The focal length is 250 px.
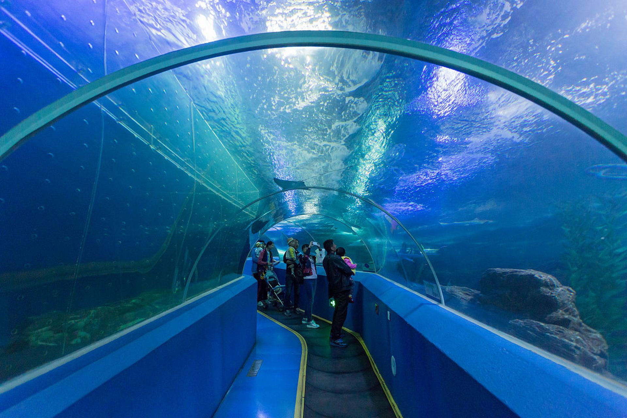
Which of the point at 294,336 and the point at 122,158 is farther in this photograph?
the point at 294,336

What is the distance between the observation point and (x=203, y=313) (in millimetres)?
2979

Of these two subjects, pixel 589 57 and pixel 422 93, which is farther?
pixel 422 93

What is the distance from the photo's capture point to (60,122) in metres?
1.54

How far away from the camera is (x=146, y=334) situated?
2.15m

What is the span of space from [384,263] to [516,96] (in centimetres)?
534

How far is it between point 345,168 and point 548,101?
3404mm

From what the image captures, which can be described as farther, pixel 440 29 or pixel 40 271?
pixel 440 29

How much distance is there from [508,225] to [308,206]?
602 centimetres

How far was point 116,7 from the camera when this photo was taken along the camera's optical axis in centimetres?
173

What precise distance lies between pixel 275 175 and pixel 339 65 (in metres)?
2.71

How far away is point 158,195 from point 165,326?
1.30m

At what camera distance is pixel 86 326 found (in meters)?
1.83

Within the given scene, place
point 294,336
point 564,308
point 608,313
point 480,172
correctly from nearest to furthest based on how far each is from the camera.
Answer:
point 608,313
point 564,308
point 480,172
point 294,336

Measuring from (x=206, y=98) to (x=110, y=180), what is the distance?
4.42 ft

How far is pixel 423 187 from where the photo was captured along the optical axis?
4.27 meters

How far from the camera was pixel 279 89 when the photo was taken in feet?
9.12

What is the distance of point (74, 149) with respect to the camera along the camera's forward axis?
163 centimetres

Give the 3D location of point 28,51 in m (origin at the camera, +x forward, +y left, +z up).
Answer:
(1.28, 1.44, 0.80)

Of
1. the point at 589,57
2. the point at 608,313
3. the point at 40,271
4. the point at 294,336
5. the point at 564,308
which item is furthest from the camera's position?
the point at 294,336

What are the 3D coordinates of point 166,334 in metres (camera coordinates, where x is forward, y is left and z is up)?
(2.26, 1.32, -1.12)

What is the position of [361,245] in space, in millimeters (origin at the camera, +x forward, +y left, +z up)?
(10906, -2095, -1559)

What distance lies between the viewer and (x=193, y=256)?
3.75 metres
